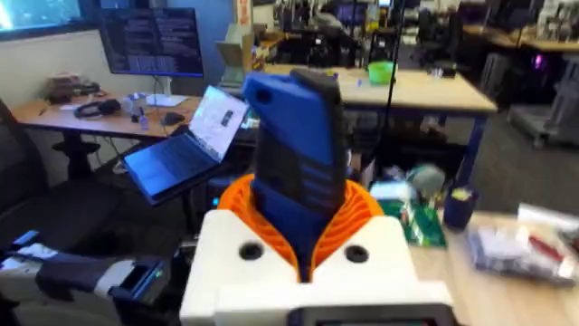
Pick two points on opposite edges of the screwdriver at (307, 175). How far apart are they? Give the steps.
Actual size ≈ 4.7 cm
Endpoints: (254, 180), (345, 172)
Size in the image = √((345 − 254)² + (180 − 172)²) = 91 px
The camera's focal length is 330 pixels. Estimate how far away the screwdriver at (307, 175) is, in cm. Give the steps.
Depth = focal length × actual size / size in the image = 330 × 4.7 / 91 = 17.0 cm
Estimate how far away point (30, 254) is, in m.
0.447
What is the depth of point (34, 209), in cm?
156.9
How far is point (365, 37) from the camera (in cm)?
537.4
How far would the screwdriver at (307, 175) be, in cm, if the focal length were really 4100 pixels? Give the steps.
Depth = focal length × actual size / size in the image = 4100 × 4.7 / 91 = 211.8 cm
